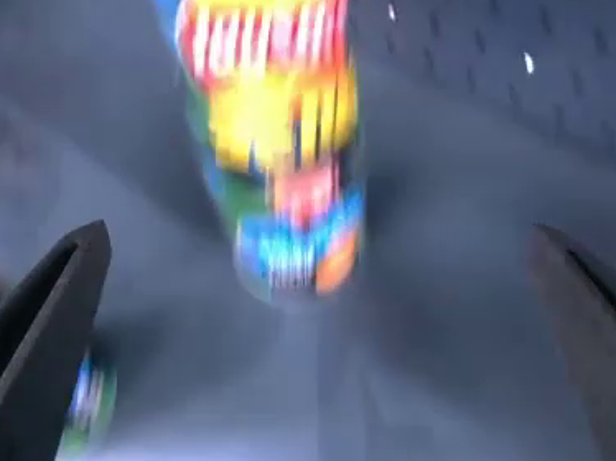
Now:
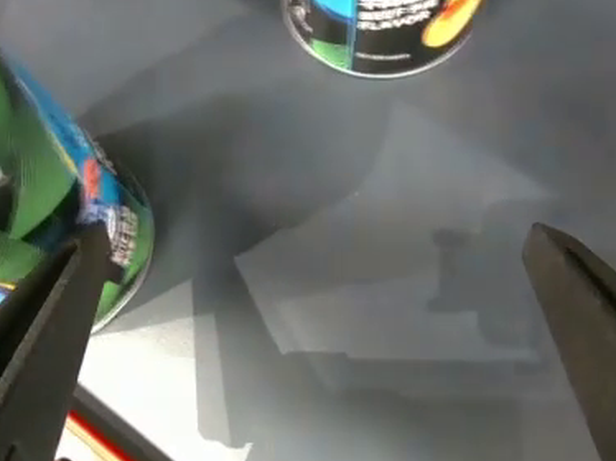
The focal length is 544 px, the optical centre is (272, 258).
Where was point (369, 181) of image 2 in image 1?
[267, 358]
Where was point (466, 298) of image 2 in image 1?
[325, 443]
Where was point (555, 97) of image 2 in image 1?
[395, 303]
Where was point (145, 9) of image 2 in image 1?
[132, 232]
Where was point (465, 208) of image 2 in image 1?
[329, 379]
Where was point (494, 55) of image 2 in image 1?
[357, 272]
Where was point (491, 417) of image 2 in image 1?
out of view
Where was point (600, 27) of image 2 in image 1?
[428, 254]
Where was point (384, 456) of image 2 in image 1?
out of view
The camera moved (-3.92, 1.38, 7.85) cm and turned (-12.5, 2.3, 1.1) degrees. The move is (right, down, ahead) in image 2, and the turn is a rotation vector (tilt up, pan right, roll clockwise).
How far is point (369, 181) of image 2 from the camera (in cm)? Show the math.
Match in image 1: (267, 358)
Lens distortion: small
With the camera's turn undone = (267, 358) rotated by (12.5, -2.3, -1.1) degrees = (246, 239)
Shift in x = 246 - 369 = -123 px
Pixels from centre = 246 - 272 = -26 px
Depth = (focal length * move right - pixels from centre * move ahead) / shift = (544 * (-3.92) - (-26) * 7.85) / (-123) = (-2132.48 - (-204.1)) / (-123) = -1928.38 / (-123) = 15.7 cm
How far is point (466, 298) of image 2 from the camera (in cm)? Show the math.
Match in image 1: (325, 443)
Lens distortion: small
With the camera's turn undone = (325, 443) rotated by (12.5, -2.3, -1.1) degrees = (303, 317)
Shift in x = 303 - 466 = -163 px
Pixels from centre = 303 - 272 = 31 px
Depth = (focal length * move right - pixels from centre * move ahead) / shift = (544 * (-3.92) - 31 * 7.85) / (-163) = (-2132.48 - 243.35) / (-163) = -2375.83 / (-163) = 14.6 cm
